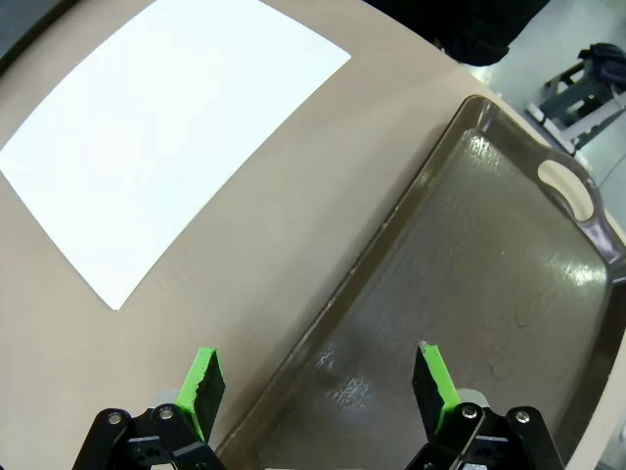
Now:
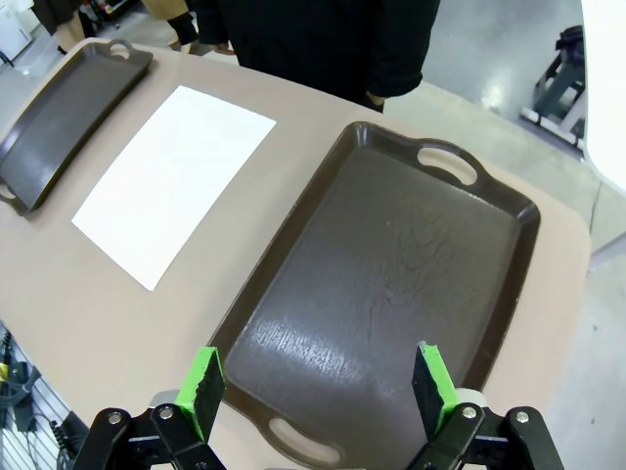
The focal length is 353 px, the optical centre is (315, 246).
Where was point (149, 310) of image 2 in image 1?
[112, 346]
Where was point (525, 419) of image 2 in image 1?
on the gripper
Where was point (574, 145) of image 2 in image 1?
[571, 155]
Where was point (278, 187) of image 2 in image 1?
[353, 164]
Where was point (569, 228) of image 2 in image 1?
out of view
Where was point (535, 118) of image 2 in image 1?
[540, 118]
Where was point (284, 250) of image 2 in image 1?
[364, 280]
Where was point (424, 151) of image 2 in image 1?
[548, 164]
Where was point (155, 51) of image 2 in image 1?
out of view
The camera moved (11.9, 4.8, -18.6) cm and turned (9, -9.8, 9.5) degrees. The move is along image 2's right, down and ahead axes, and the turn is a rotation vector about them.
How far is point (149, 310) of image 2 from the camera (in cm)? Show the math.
Match in image 1: (112, 346)
Lens distortion: too large to triangulate
Estimated depth ≈ 41.6 cm
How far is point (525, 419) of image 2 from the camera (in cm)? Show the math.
Match in image 1: it moves with the camera, so can't triangulate
Estimated depth ≈ 8.1 cm
